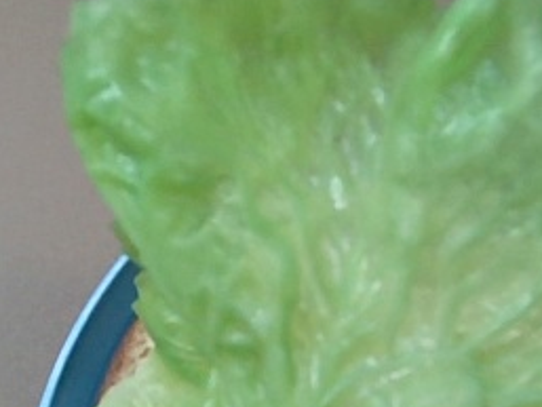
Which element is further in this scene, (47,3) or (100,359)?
(47,3)

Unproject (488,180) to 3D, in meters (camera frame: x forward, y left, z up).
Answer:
(0.128, -0.034, 0.004)

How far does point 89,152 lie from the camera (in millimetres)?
133

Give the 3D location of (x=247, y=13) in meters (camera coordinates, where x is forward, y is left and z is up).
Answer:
(0.127, 0.003, 0.028)

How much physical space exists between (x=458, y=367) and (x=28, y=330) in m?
0.17

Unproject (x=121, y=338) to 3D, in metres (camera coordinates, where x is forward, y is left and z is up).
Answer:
(0.215, 0.039, -0.036)

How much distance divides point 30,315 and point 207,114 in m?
0.16

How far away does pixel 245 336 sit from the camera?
0.421ft

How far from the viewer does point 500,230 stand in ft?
0.42

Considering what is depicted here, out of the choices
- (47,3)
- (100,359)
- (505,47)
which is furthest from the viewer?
(47,3)

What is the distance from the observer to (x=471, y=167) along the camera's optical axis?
4.99 inches

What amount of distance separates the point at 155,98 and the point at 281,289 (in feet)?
0.11

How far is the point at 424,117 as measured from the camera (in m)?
0.13

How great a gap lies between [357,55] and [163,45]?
29 mm

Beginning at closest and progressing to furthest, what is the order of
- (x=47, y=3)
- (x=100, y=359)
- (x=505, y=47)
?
(x=505, y=47) < (x=100, y=359) < (x=47, y=3)

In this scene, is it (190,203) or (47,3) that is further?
(47,3)

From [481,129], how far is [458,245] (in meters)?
0.02

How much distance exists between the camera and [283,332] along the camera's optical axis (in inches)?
4.98

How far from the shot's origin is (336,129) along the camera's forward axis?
130mm

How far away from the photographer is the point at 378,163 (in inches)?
5.06

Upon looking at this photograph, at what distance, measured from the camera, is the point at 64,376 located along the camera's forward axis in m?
0.21

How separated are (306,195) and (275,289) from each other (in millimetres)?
16
